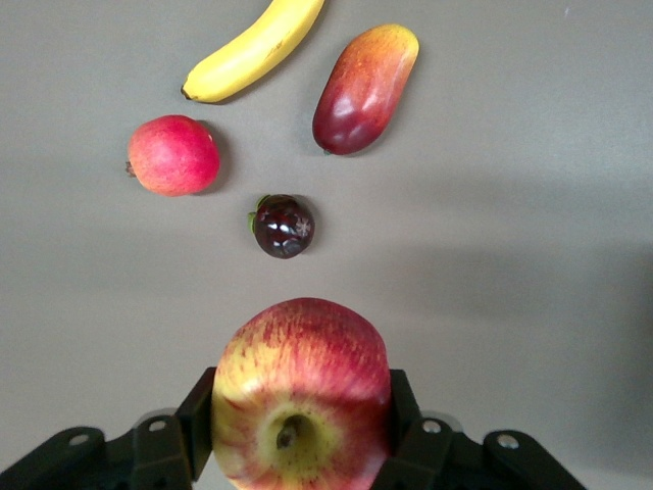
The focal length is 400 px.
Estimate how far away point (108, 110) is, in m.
0.405
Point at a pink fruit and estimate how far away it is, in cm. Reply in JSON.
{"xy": [172, 154], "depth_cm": 34.4}
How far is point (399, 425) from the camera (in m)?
0.124
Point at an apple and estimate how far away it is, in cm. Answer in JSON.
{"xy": [302, 406], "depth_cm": 12.7}
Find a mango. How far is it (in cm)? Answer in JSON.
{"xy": [365, 88], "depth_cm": 32.5}
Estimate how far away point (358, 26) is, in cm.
36.6
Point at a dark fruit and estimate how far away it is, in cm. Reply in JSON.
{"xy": [283, 226], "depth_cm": 36.3}
